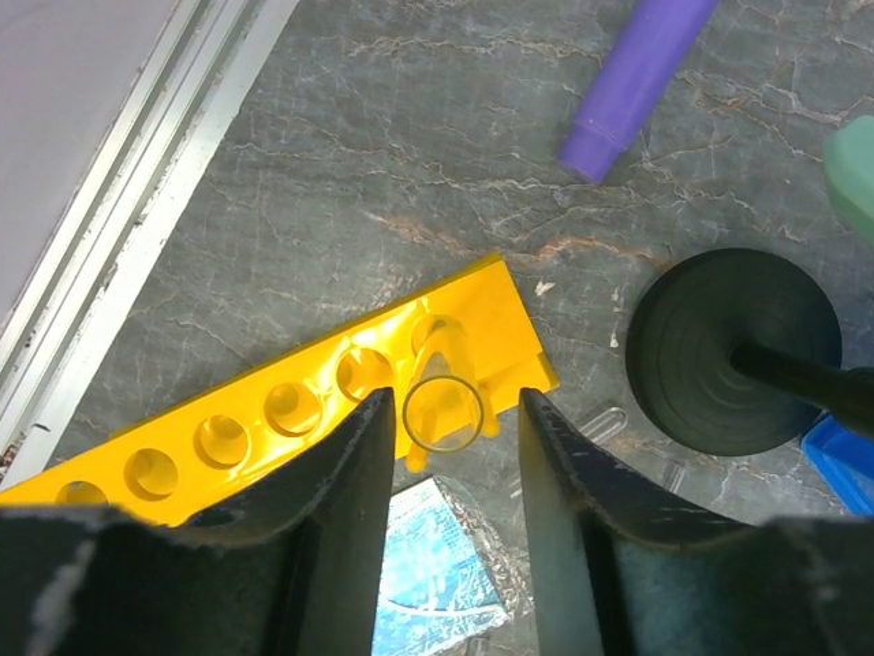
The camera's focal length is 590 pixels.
(1) Suppose a hand presses on the camera-view left side of the purple tube and shoves it sideways; will the purple tube go away from the gripper or toward the gripper?
A. away from the gripper
B. toward the gripper
Solution: A
(2) Compared with the spot now at the image centre, does the purple tube slip out of the picture later or earlier when the camera turns left?
A. later
B. earlier
Solution: B
